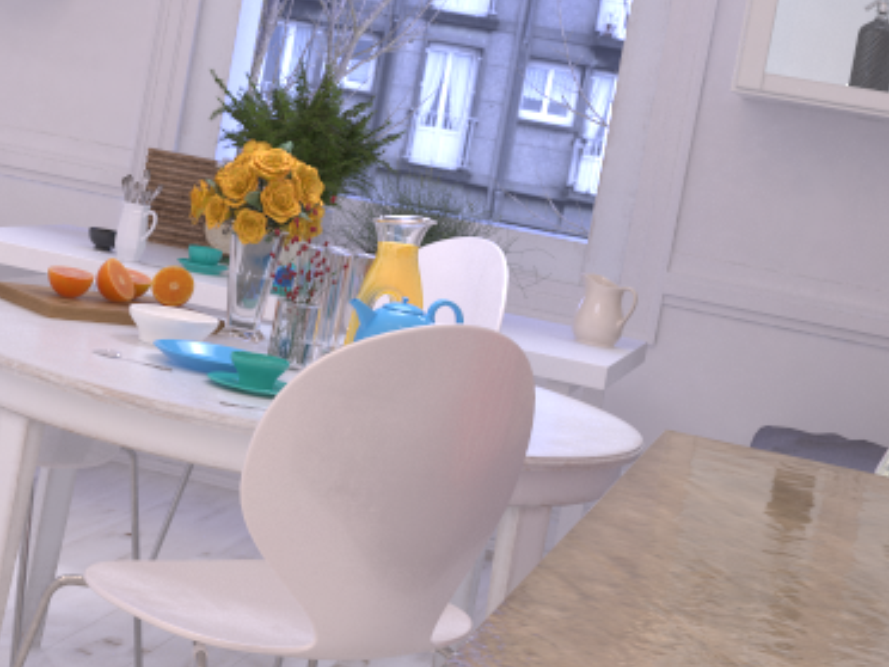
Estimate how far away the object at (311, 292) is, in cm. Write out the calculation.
Opposite edges: (314, 235), (310, 362)
Actual size ≈ 20.5 cm
Size in pixels = sqrt((314 - 310)^2 + (362 - 235)^2) = 127 px
Focal length ≈ 2120 px
Depth = focal length * actual size / size in pixels = 2120 * 20.5 / 127 = 342.2 cm
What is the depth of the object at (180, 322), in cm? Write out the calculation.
Opposite edges: (134, 322), (220, 322)
Actual size ≈ 14.1 cm
Size in pixels = 220 - 134 = 86 px
Depth = focal length * actual size / size in pixels = 2120 * 14.1 / 86 = 347.6 cm
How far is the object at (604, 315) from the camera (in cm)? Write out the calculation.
Opposite edges: (609, 279), (591, 346)
Actual size ≈ 15.6 cm
Size in pixels = sqrt((609 - 591)^2 + (346 - 279)^2) = 69 px
Depth = focal length * actual size / size in pixels = 2120 * 15.6 / 69 = 479.3 cm
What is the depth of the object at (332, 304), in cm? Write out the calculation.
Opposite edges: (336, 245), (308, 364)
Actual size ≈ 20.9 cm
Size in pixels = sqrt((336 - 308)^2 + (364 - 245)^2) = 122 px
Depth = focal length * actual size / size in pixels = 2120 * 20.9 / 122 = 363.2 cm
